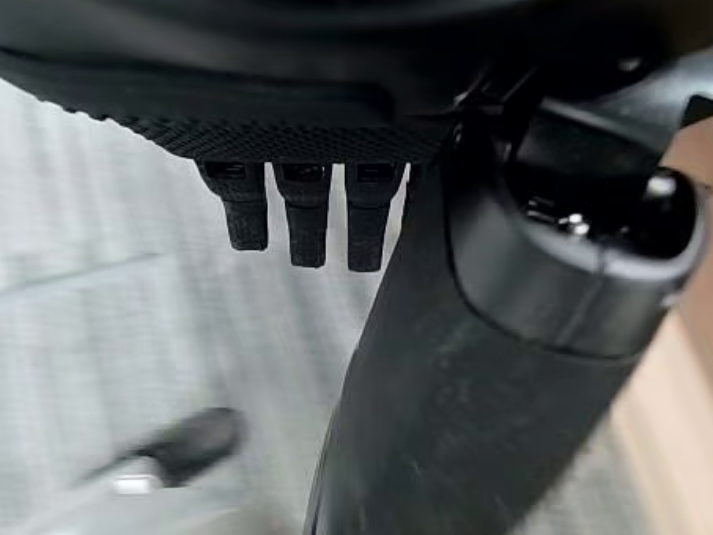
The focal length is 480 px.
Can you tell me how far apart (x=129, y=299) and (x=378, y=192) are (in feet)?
1.74

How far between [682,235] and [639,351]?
0.01 meters

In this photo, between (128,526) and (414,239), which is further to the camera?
(128,526)

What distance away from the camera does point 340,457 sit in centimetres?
8.5

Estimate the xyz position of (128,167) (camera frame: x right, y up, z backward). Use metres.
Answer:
(-0.291, 0.127, -0.608)

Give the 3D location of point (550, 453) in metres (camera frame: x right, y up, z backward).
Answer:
(0.026, -0.025, -0.067)

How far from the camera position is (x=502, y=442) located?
6.6 cm

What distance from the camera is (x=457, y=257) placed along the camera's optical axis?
59 mm

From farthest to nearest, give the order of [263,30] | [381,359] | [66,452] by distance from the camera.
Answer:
[66,452] → [381,359] → [263,30]

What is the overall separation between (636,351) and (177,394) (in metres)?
0.57

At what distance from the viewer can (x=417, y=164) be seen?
77 mm

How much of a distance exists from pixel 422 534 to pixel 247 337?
537 millimetres

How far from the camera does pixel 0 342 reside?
53.3cm

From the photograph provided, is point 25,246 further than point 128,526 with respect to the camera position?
Yes

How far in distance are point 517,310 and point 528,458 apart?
0.02 m

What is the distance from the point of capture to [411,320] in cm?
6.7

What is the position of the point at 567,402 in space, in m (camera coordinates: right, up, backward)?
(0.026, -0.017, -0.062)

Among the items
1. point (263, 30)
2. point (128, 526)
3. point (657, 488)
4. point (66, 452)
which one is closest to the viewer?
point (263, 30)

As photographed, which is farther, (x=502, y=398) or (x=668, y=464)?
(x=668, y=464)

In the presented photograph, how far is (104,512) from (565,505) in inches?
24.61

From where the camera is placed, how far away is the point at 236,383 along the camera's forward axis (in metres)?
0.58

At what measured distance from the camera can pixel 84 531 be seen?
0.16 meters

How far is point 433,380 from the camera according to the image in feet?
0.21
